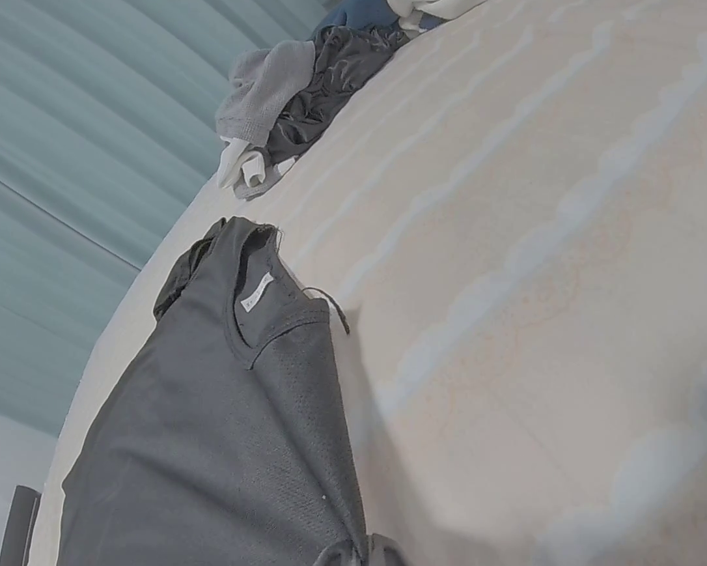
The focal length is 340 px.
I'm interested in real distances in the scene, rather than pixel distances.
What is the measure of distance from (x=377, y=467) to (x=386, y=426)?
0.015m

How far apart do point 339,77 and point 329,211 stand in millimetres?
306

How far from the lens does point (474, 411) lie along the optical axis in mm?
96

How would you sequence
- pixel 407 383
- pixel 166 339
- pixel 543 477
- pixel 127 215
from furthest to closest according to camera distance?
pixel 127 215 → pixel 166 339 → pixel 407 383 → pixel 543 477

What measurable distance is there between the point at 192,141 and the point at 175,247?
979 mm

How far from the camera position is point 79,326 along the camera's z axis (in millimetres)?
1667

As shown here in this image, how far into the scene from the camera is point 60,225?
1.413m

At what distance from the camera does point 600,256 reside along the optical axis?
0.328 feet

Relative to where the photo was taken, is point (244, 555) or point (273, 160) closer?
point (244, 555)

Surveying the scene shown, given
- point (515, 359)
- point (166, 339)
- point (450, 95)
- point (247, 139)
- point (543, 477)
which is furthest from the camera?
point (247, 139)

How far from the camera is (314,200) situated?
299mm

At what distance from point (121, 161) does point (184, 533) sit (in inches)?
70.06

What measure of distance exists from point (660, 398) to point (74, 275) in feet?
7.127

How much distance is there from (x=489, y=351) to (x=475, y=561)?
6.6cm

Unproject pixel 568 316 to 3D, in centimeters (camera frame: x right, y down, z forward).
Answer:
(6.7, 0.8, 9.5)

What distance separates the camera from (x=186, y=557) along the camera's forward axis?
12.2cm

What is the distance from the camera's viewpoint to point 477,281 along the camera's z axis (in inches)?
5.00

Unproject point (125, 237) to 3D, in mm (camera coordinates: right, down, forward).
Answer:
(-1159, -284, 1572)

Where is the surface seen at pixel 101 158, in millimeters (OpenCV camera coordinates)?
(-1159, -643, 1371)

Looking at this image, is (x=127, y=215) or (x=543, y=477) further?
(x=127, y=215)

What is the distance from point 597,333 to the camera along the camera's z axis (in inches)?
3.39

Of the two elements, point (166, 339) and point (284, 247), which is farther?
point (166, 339)

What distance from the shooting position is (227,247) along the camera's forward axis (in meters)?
0.342
